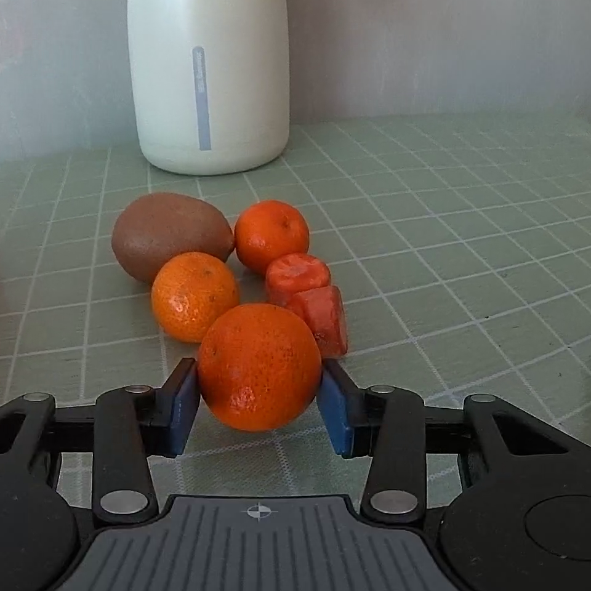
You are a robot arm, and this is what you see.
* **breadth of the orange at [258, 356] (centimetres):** 3.5
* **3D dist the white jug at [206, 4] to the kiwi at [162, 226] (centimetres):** 17.5
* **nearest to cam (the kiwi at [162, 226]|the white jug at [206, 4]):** kiwi
